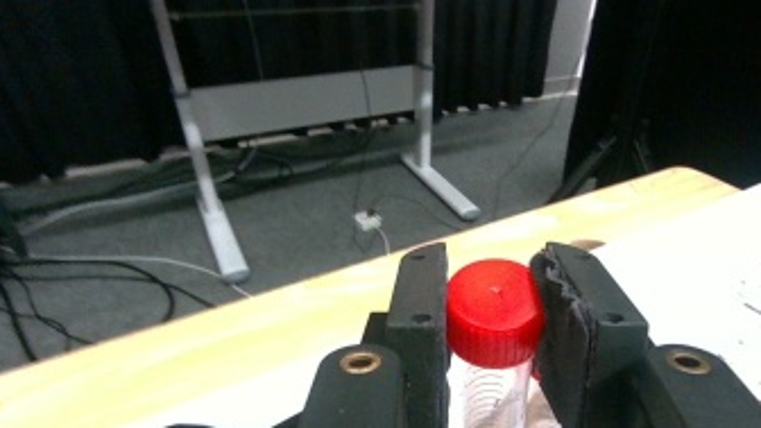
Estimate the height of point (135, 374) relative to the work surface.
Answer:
~0.000 m
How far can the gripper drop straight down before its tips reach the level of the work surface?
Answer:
~0.144 m
